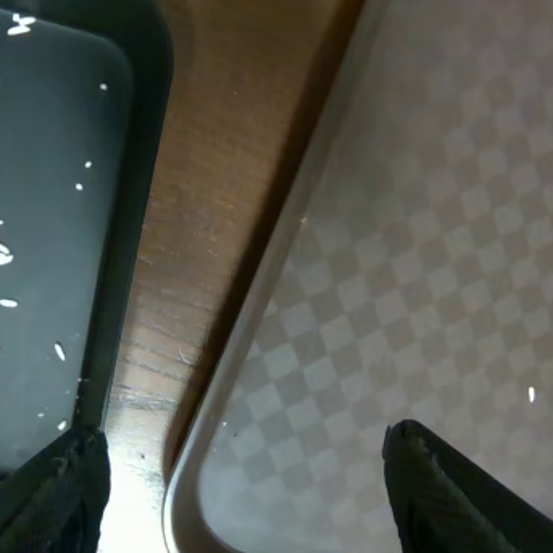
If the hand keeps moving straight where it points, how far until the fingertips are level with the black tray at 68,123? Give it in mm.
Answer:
109 millimeters.
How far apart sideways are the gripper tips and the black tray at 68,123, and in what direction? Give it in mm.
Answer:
Left 58 millimeters.
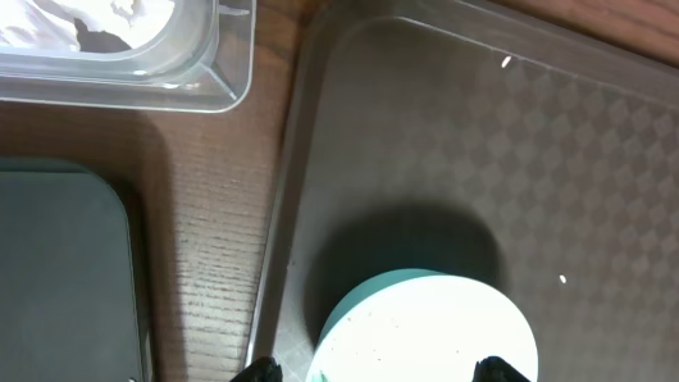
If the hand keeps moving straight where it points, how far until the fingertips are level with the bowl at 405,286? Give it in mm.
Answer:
106 millimeters.
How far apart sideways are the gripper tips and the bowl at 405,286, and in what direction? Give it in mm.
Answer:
Right 16 millimeters.
